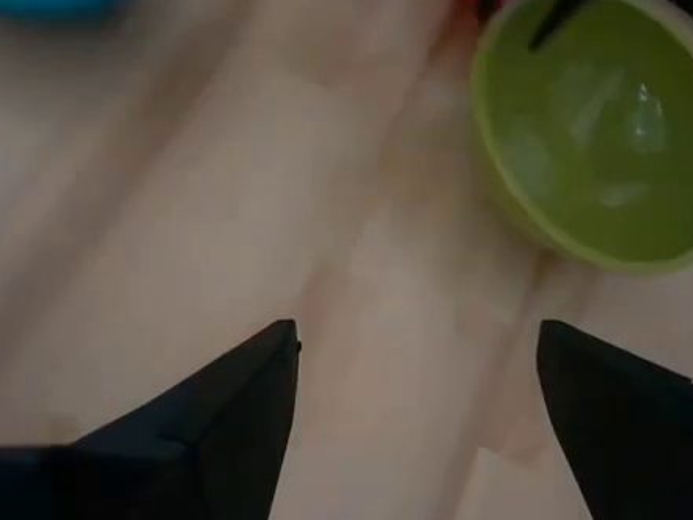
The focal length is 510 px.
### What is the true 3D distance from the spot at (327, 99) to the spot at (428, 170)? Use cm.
8.5 centimeters

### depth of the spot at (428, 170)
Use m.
0.359 meters

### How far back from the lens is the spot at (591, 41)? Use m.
0.364 meters

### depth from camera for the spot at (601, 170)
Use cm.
37.9 centimeters

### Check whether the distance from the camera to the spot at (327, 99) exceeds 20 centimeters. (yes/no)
yes

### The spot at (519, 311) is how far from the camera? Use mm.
349 millimeters

